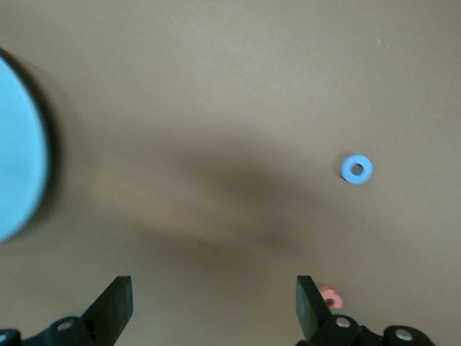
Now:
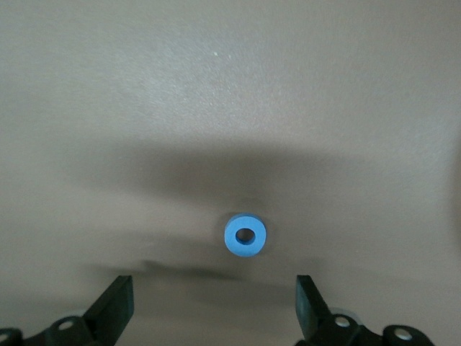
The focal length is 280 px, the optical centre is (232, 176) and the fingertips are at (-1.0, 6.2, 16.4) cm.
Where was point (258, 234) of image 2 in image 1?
[365, 168]
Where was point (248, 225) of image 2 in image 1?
[360, 161]
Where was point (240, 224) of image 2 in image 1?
[355, 160]
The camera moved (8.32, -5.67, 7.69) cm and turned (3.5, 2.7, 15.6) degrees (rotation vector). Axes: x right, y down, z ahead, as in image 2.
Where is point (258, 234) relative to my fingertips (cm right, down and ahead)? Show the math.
Same point in image 1: (365, 168)
Lens distortion: small
Corrected for the turn = (365, 168) rotated by (-3.5, -2.7, -15.6) degrees = (344, 152)
Disparity in x = 344 − 258 = 86 px
Pixels from centre = 344 − 232 = 112 px
Depth = (focal length × move right − pixels from centre × move ahead) ÷ disparity = (280 × 8.32 − 112 × 7.69) ÷ 86 = (2329.6 − 861.28) ÷ 86 = 1468.32 ÷ 86 = 17.1 cm
Right of the camera = (x − centre x) × depth ÷ focal length = (258 − 232) × 17.1 ÷ 280 = 1.6 cm
Down from the camera = (y − centre y) × depth ÷ focal length = (234 − 176) × 17.1 ÷ 280 = 3.5 cm
Offset = (right, down, depth) − fingertips = (1.6, 3.5, 17.1) − (-1.0, 6.2, 16.4) = (2.6, -2.7, 0.7) cm
Between the fingers? no
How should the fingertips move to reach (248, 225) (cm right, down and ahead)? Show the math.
Same point in image 1: (360, 161)
Lens distortion: small
Corrected for the turn = (360, 161) rotated by (-3.5, -2.7, -15.6) degrees = (338, 147)
Disparity in x = 338 − 248 = 90 px
Pixels from centre = 338 − 232 = 106 px
Depth = (focal length × move right − pixels from centre × move ahead) ÷ disparity = (280 × 8.32 − 106 × 7.69) ÷ 90 = (2329.6 − 815.14) ÷ 90 = 1514.46 ÷ 90 = 16.8 cm
Right of the camera = (x − centre x) × depth ÷ focal length = (248 − 232) × 16.8 ÷ 280 = 1.0 cm
Down from the camera = (y − centre y) × depth ÷ focal length = (225 − 176) × 16.8 ÷ 280 = 2.9 cm
Offset = (right, down, depth) − fingertips = (1.0, 2.9, 16.8) − (-1.0, 6.2, 16.4) = (2.0, -3.3, 0.4) cm
Between the fingers? no
